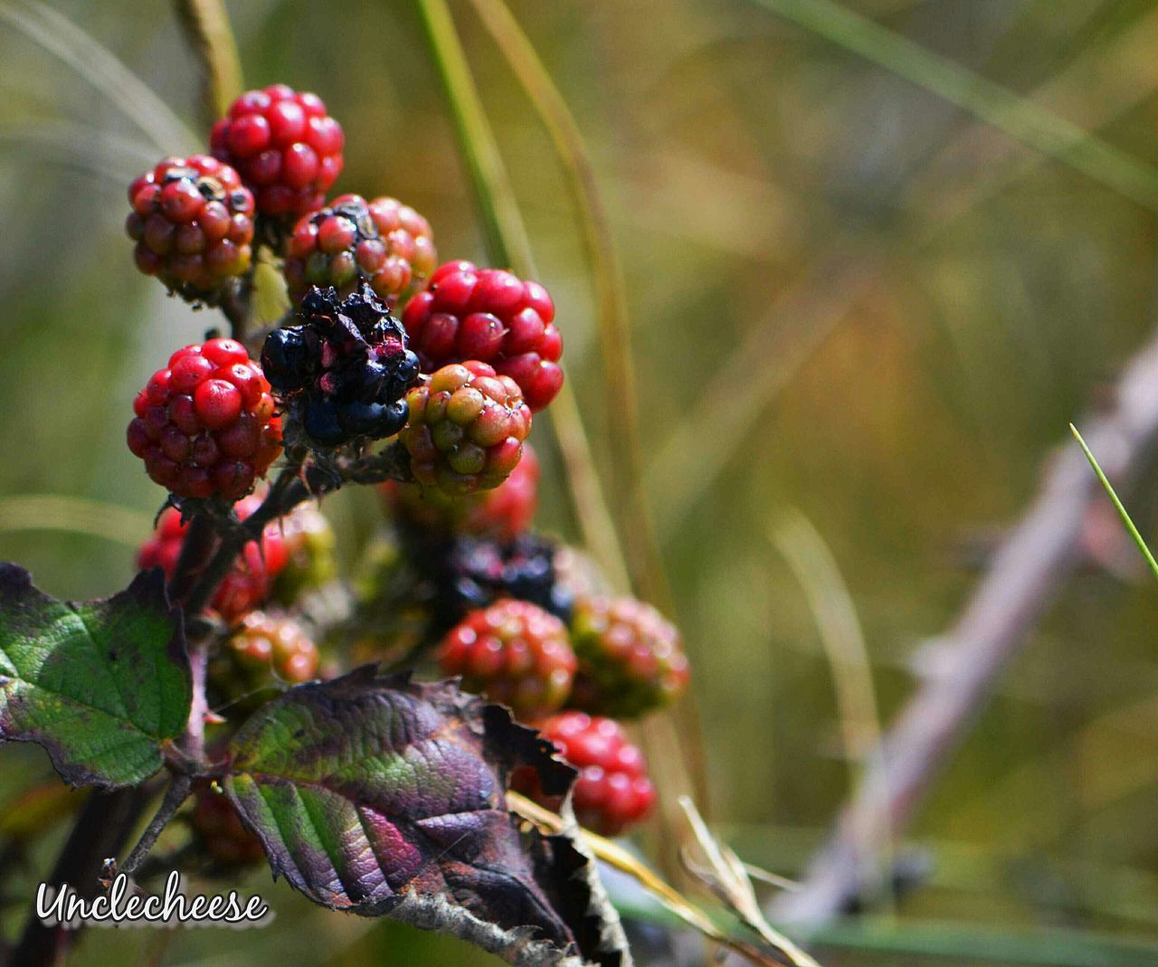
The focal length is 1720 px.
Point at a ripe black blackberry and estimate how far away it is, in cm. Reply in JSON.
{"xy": [479, 574], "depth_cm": 18.0}
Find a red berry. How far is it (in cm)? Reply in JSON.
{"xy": [488, 327], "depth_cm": 13.6}
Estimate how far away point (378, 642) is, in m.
0.19
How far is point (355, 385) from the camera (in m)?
0.12
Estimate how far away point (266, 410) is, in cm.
13.4
